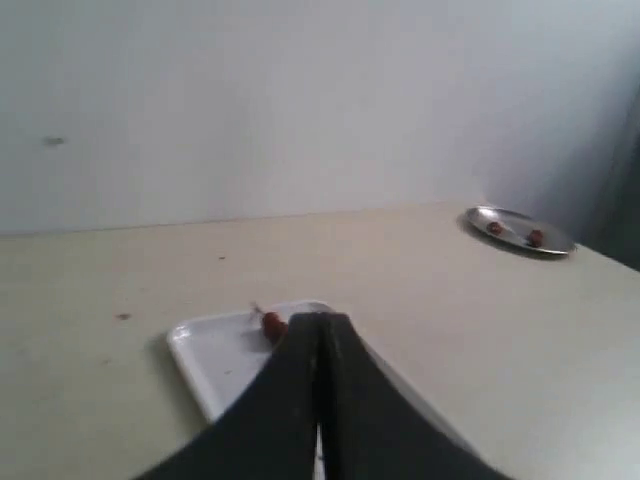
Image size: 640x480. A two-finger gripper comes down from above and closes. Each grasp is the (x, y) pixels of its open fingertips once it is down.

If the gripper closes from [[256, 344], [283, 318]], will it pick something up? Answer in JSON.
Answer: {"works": true}

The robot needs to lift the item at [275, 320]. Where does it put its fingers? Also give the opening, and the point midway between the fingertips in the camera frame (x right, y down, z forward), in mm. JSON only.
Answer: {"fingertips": [[250, 329], [288, 332]], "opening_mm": 39, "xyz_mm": [-49, 116, 501]}

